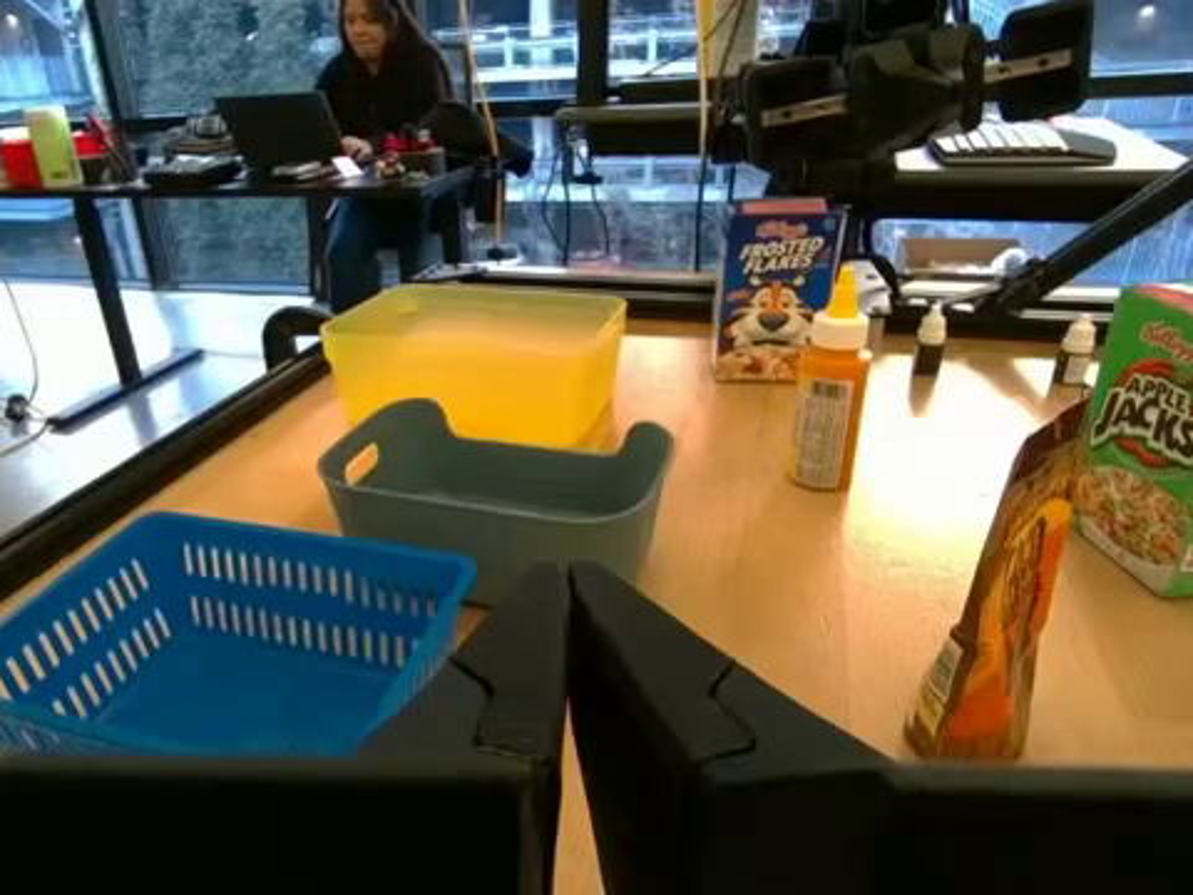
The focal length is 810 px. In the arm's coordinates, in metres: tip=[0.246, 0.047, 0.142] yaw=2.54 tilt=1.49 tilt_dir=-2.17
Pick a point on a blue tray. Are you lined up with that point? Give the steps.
Blue tray: at (232, 637)
Going straight down, the gripper lands: below the image
Offset right in the image ~ -0.125 m
Offset up in the image ~ 0.192 m
Image right, in the arm's axes = (cos(yaw), sin(yaw)) = (cos(2.54), sin(2.54)) = (-0.824, 0.566)
Image up, in the arm's axes = (-sin(yaw), cos(yaw)) = (-0.566, -0.824)
Move = offset right * image right + offset up * image up = -0.125 * (-0.824, 0.566) + 0.192 * (-0.566, -0.824) = (-0.006, -0.229) m
New position = tip + move = (0.246, 0.047) + (-0.006, -0.229) = (0.240, -0.182) m
Length of the move = sqrt((-0.006)**2 + (-0.229)**2) = 0.229 m
Lined up (within 0.02 m)? 0.229 >= 0.02, so no
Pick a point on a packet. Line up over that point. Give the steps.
Packet: at (970, 709)
Going straight down, the gripper lands: below the image
Offset right in the image ~ 0.142 m
Offset up in the image ~ 0.108 m
Image right, in the arm's axes = (cos(yaw), sin(yaw)) = (cos(2.54), sin(2.54)) = (-0.824, 0.566)
Image up, in the arm's axes = (-sin(yaw), cos(yaw)) = (-0.566, -0.824)
Move = offset right * image right + offset up * image up = 0.142 * (-0.824, 0.566) + 0.108 * (-0.566, -0.824) = (-0.178, -0.009) m
New position = tip + move = (0.246, 0.047) + (-0.178, -0.009) = (0.068, 0.038) m
Length of the move = sqrt((-0.178)**2 + (-0.009)**2) = 0.178 m
Lined up already (within 0.02 m)? 0.178 >= 0.02, so no
